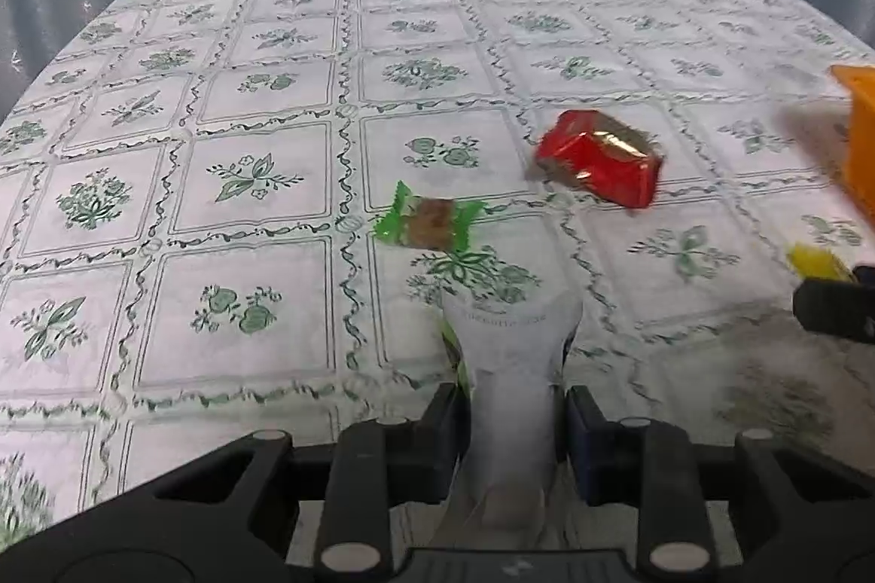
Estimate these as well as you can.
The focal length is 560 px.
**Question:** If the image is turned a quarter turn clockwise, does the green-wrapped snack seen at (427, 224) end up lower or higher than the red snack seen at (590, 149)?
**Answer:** higher

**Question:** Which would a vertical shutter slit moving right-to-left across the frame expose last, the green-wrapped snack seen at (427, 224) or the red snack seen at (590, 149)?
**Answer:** the green-wrapped snack

